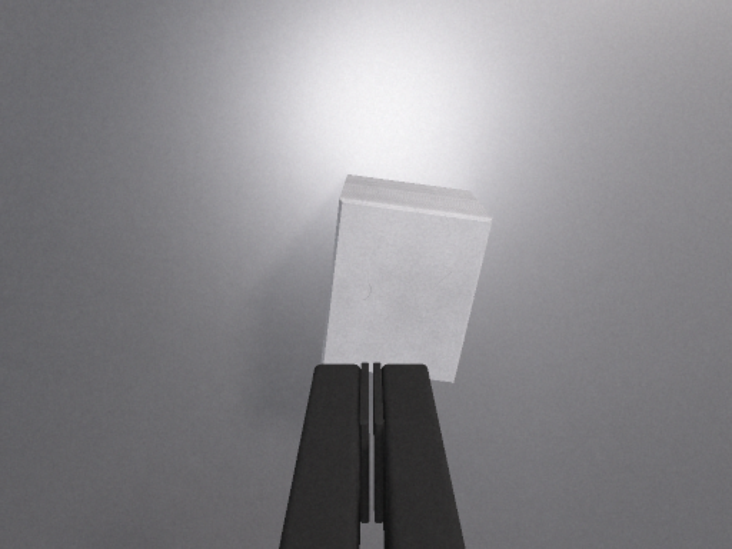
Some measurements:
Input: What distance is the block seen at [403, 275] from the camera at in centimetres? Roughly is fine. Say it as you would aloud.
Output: sixteen centimetres
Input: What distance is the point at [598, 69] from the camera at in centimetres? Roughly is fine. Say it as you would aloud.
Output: eighteen centimetres
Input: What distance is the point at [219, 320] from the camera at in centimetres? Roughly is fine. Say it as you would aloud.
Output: twenty-two centimetres
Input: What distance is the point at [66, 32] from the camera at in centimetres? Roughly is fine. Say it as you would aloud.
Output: eighteen centimetres
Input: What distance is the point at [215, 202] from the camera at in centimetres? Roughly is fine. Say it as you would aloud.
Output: twenty centimetres
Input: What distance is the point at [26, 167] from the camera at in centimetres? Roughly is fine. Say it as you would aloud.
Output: twenty centimetres
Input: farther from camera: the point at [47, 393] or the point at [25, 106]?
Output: the point at [47, 393]
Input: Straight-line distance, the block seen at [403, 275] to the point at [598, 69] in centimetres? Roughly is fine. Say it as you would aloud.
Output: eleven centimetres
